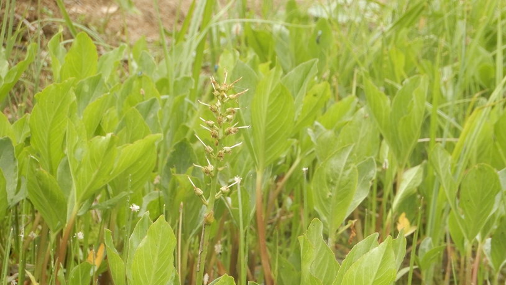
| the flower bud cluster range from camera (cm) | 68.3 |
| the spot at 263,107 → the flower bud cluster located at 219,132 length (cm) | 19.0 |
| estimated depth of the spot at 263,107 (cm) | 86.9 |
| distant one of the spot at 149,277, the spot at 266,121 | spot at 266,121 |
